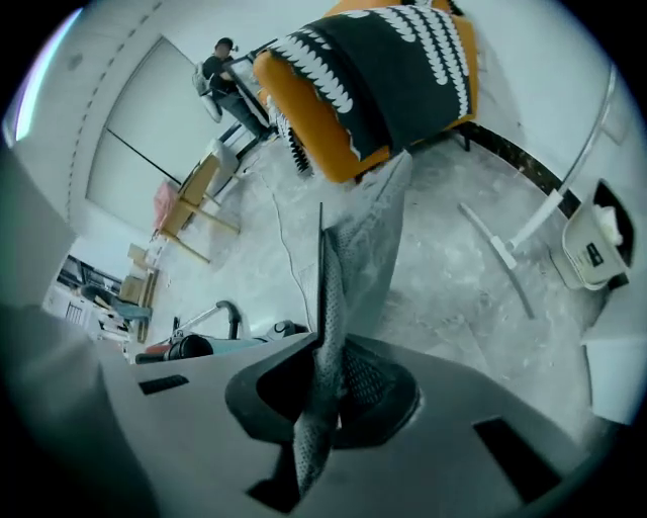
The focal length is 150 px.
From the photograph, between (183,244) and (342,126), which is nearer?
(342,126)

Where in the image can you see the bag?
[374, 234]

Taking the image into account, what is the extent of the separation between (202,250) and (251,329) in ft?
3.837

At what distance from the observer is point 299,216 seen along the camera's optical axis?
2.387 ft

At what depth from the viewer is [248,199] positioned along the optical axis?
3.741ft

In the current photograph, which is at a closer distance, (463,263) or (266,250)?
(463,263)

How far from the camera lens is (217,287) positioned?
86.4 centimetres

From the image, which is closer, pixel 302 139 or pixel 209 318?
pixel 302 139

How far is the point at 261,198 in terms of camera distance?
101.7 cm

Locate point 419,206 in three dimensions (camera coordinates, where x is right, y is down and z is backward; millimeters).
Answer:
(329, -182, -467)

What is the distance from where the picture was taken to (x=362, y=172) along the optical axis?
445 mm

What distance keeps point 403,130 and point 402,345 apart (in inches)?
21.28

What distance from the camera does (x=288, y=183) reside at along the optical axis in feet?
3.016

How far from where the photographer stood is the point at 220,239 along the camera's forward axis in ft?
3.660

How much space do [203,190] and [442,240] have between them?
1297mm

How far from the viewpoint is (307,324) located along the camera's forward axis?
0.491m

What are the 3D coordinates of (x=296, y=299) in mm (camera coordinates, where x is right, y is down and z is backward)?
(-100, 150, -553)

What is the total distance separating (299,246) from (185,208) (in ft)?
2.549
